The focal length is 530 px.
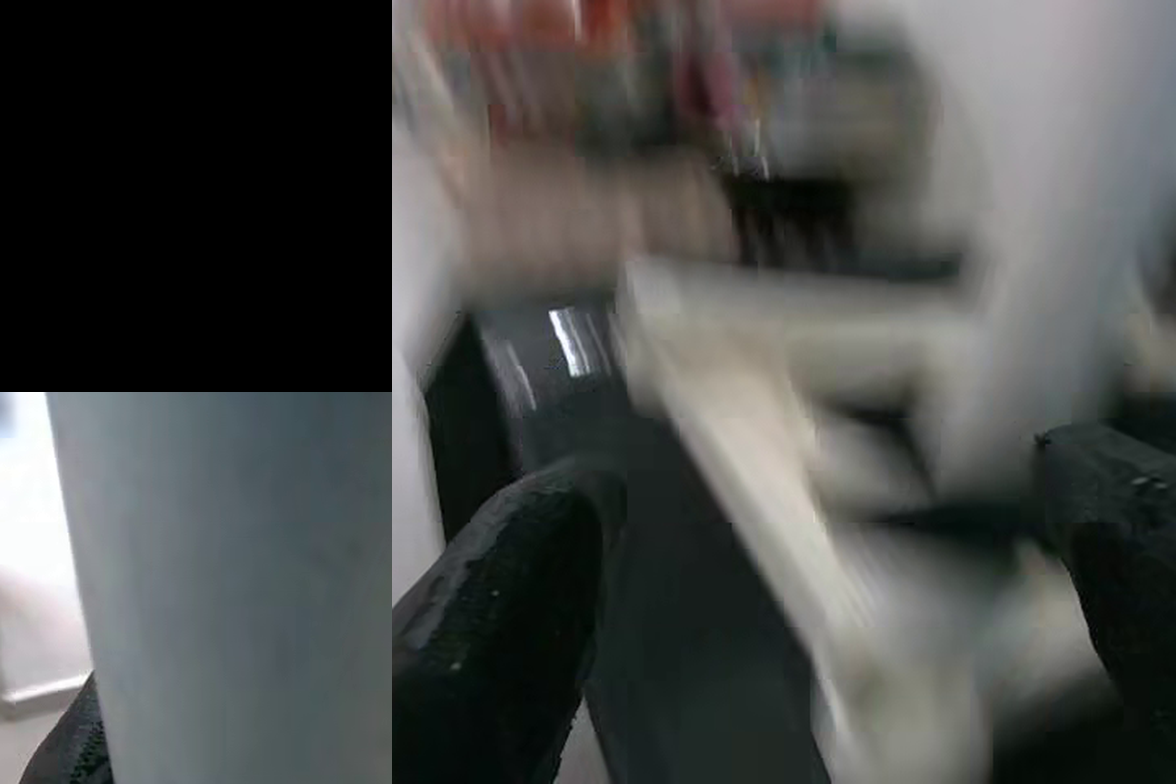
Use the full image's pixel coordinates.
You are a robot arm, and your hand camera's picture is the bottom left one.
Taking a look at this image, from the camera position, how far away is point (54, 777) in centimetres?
6.6

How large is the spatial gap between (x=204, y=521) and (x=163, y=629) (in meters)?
0.012

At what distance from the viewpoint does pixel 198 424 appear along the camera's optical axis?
0.043 metres

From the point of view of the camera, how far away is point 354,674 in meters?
0.049

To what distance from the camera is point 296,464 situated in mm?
42

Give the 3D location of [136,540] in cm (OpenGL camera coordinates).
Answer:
(-0.6, 0.5, -5.0)

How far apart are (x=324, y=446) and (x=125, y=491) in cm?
1.8

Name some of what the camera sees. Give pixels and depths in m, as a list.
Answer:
- leg (319, 573): 0.045 m

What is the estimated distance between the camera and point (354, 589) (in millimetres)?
45

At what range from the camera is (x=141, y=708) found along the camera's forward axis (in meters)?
0.059

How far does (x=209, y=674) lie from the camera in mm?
52

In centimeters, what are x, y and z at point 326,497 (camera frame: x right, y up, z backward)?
(1.1, 0.7, -4.2)

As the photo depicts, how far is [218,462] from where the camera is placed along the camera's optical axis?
43 mm

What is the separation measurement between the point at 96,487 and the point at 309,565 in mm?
21
